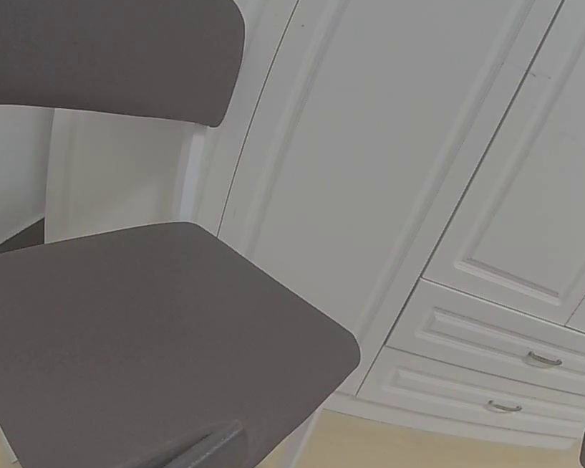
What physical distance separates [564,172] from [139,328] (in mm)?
728

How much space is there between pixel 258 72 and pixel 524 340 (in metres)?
0.794

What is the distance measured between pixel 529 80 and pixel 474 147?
15.7 cm

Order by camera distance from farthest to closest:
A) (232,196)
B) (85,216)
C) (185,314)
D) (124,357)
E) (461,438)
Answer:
(461,438), (85,216), (232,196), (185,314), (124,357)

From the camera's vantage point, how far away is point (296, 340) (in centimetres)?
44.7

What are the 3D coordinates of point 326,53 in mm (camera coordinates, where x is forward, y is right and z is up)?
(581, 43, 295)

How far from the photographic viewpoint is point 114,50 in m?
0.409

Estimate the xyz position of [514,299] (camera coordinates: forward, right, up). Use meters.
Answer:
(0.689, 0.468, -0.141)

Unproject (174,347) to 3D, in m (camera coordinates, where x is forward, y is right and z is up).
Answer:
(0.378, -0.124, -0.113)

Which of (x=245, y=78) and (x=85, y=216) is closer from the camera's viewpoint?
(x=245, y=78)

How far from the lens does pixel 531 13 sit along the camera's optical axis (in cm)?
48.3

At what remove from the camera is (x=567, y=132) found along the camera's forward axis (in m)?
0.544

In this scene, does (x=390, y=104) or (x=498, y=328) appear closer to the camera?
(x=390, y=104)

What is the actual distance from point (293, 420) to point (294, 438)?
25.3 centimetres

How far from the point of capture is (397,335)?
30.24 inches

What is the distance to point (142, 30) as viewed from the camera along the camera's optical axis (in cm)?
42.2

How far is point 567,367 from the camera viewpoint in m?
0.733

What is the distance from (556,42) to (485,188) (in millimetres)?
298

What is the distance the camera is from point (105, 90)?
42.8cm

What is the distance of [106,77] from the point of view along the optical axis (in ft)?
1.376

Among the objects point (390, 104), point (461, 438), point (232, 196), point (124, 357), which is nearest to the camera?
point (124, 357)

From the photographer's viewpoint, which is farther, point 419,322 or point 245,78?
point 419,322

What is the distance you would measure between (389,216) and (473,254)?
0.189 meters
